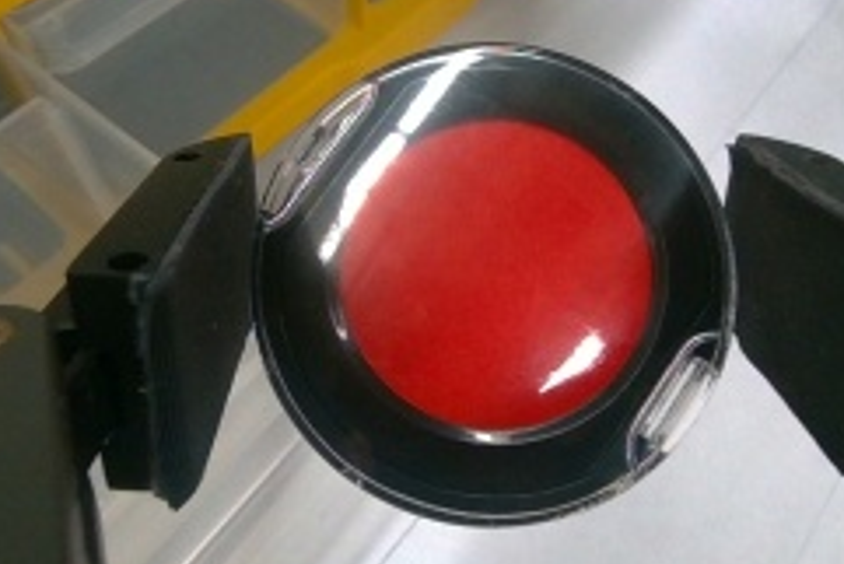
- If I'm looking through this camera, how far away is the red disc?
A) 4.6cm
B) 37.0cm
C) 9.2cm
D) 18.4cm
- C
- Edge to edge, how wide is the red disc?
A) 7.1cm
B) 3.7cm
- B
